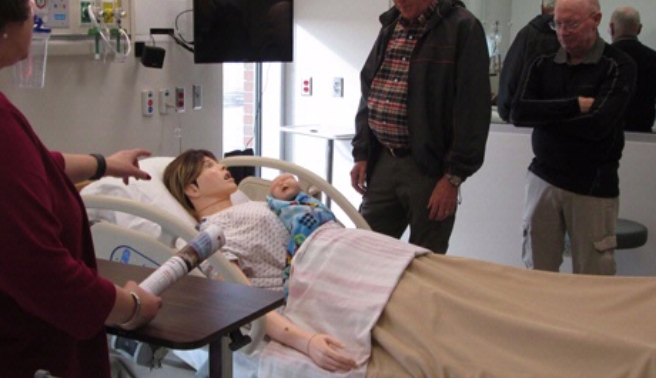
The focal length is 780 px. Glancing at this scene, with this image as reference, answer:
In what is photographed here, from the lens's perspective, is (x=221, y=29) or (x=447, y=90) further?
(x=221, y=29)

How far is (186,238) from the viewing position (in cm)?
206

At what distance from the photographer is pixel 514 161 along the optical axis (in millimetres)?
4408

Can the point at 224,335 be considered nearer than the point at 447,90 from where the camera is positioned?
Yes

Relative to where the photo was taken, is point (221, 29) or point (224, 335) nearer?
point (224, 335)

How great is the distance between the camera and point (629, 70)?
3010 mm

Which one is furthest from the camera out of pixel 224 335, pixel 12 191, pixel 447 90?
pixel 447 90

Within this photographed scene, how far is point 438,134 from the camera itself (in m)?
2.81

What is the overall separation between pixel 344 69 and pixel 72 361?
3.63 meters

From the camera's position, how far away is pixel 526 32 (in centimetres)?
373

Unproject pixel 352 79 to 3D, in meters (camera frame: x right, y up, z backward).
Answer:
(0.15, 0.68, -4.79)

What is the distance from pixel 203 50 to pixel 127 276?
73.5 inches

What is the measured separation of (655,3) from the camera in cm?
414

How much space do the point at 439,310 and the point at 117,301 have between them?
941 millimetres

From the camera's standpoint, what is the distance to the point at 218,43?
3530mm

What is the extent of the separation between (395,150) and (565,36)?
810mm

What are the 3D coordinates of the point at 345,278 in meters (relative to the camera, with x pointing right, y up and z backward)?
(0.05, -0.24, -2.14)

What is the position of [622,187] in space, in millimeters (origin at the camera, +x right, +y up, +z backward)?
(1560, 10, -4187)

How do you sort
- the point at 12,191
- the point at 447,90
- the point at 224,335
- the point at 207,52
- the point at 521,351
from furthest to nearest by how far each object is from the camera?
the point at 207,52
the point at 447,90
the point at 521,351
the point at 224,335
the point at 12,191

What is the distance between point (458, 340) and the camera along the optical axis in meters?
1.90

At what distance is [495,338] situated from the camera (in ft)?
6.21

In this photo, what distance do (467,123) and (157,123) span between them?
1428mm

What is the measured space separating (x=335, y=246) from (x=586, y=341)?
28.9 inches
